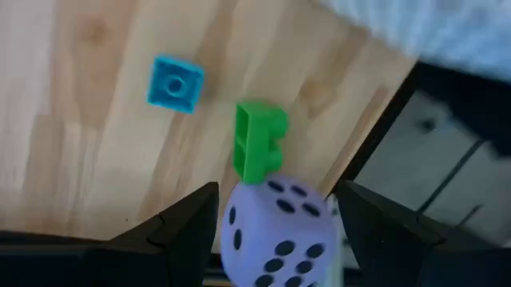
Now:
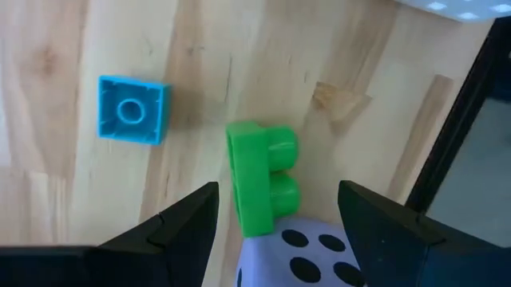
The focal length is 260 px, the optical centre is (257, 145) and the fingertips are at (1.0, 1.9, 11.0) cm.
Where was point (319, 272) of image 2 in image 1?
[293, 208]
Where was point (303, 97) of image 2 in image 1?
[294, 87]
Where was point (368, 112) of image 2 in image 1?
[335, 102]
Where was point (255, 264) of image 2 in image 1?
[252, 203]
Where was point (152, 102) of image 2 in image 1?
[193, 82]
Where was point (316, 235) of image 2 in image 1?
[289, 185]
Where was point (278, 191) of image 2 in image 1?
[269, 154]
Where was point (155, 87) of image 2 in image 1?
[198, 72]
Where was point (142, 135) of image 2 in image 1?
[180, 105]
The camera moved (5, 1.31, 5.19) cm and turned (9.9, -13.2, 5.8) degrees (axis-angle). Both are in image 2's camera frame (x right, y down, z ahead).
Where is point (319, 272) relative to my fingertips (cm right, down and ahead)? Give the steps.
In image 1: (293, 208)
Lens distortion: small
Without the rotation = (293, 208) rotated by (-9.9, 13.2, -5.8) degrees = (371, 257)
Parallax in x = 371 − 319 = 52 px
Pixels from centre = 371 − 257 = 114 px
Depth = (focal length × move right − pixels from centre × move ahead) ÷ parallax = (260 × 5 − 114 × 5.19) ÷ 52 = (1300 − 591.66) ÷ 52 = 708.34 ÷ 52 = 13.6 cm
Right of the camera = (x − centre x) × depth ÷ focal length = (319 − 257) × 13.6 ÷ 260 = 3.2 cm
Down from the camera = (y − centre y) × depth ÷ focal length = (272 − 145) × 13.6 ÷ 260 = 6.6 cm
Offset = (right, down, depth) − fingertips = (3.2, 6.6, 13.6) − (1.0, 1.9, 11.0) = (2.2, 4.7, 2.6) cm
Between the fingers? no
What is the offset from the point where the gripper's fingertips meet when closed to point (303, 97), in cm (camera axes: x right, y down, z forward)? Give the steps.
In image 1: (294, 87)
Lens distortion: small
Without the rotation = (294, 87) rotated by (-9.9, 13.2, -5.8) degrees = (352, 124)
Parallax in x = 352 − 303 = 49 px
Pixels from centre = 352 − 257 = 95 px
Depth = (focal length × move right − pixels from centre × move ahead) ÷ parallax = (260 × 5 − 95 × 5.19) ÷ 49 = (1300 − 493.05) ÷ 49 = 806.95 ÷ 49 = 16.5 cm
Right of the camera = (x − centre x) × depth ÷ focal length = (303 − 257) × 16.5 ÷ 260 = 2.9 cm
Down from the camera = (y − centre y) × depth ÷ focal length = (97 − 145) × 16.5 ÷ 260 = -3.0 cm
Offset = (right, down, depth) − fingertips = (2.9, -3.0, 16.5) − (1.0, 1.9, 11.0) = (1.9, -4.9, 5.5) cm
Between the fingers? no
